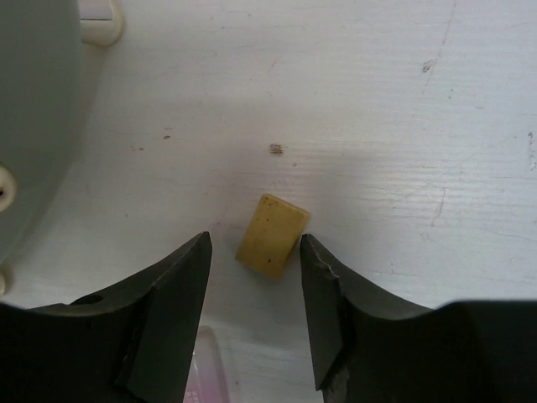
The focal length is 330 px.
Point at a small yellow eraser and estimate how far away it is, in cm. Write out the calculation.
Pixel: (270, 235)
Edges: (255, 270), (287, 202)
Apparent size = √((287 - 255)² + (270 - 202)²) = 75 px
True size ≈ 3.5 cm
Distance from the camera = focal length · true size / apparent size = 330 · 3.5 / 75 = 15.4 cm
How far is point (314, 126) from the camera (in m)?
0.15
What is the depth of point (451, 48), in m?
0.14
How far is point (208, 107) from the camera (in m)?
0.16
